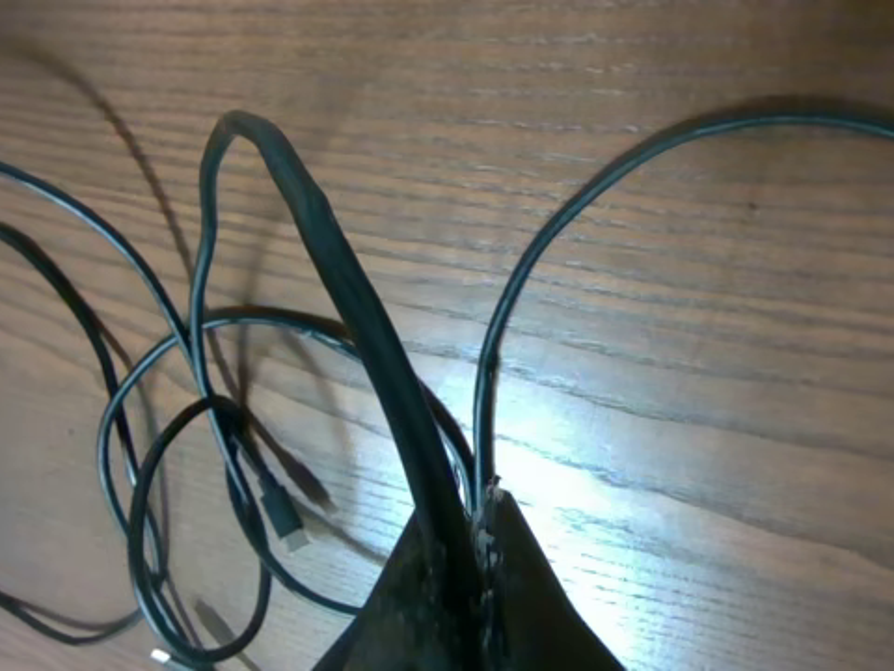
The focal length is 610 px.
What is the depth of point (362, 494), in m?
0.234
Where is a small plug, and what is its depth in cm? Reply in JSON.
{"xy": [278, 502], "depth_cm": 24.2}
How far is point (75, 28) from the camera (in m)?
0.228
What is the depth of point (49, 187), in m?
0.250
